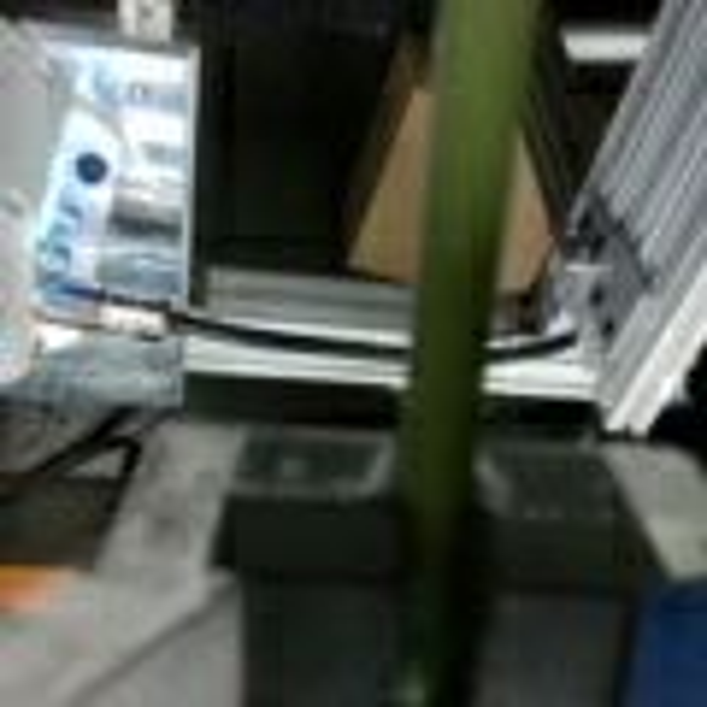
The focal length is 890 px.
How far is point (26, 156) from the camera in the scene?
374mm

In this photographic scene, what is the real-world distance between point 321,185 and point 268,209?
0.101 meters

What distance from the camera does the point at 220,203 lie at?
1498mm

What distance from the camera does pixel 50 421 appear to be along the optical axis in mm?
1539

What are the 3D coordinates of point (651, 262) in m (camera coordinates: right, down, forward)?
(0.143, -0.063, 0.477)

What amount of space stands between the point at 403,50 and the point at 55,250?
842 millimetres

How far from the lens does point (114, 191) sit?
0.453m

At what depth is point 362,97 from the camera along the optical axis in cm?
140.5

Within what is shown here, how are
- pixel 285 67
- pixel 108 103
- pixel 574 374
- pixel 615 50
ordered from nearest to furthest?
pixel 108 103
pixel 574 374
pixel 615 50
pixel 285 67

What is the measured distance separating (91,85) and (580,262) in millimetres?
276

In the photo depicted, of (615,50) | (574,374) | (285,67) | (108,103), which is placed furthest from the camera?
(285,67)

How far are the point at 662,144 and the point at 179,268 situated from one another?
266 millimetres

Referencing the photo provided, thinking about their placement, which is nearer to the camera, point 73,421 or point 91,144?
point 91,144

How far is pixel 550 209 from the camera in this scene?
0.777m

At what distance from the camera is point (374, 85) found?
139.2 cm

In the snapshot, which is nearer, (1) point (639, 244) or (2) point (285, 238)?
(1) point (639, 244)

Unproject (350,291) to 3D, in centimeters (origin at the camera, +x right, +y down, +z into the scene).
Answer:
(-2.1, -6.1, 60.0)

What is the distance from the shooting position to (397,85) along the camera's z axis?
1.154 m

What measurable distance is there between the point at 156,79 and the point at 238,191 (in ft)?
3.604

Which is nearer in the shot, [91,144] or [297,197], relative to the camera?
[91,144]

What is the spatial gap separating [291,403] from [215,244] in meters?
0.314

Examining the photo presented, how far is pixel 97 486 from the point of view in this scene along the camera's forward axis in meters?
1.817

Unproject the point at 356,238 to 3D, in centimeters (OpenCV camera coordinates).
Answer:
(-3.5, -19.9, 124.1)
